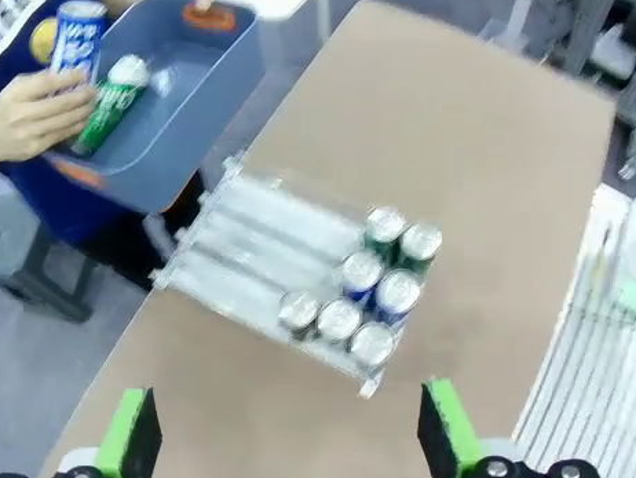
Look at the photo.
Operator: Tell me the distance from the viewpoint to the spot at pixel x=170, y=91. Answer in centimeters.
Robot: 61.7 cm.
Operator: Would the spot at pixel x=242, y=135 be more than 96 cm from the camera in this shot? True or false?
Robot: True.
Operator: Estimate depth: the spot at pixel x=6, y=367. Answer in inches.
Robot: 62.7 in.
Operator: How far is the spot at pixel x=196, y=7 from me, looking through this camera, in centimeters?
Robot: 58.3 cm.
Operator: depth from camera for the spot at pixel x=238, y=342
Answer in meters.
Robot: 0.729 m.
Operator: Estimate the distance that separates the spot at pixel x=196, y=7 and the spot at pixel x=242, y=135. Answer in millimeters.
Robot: 1415 mm.
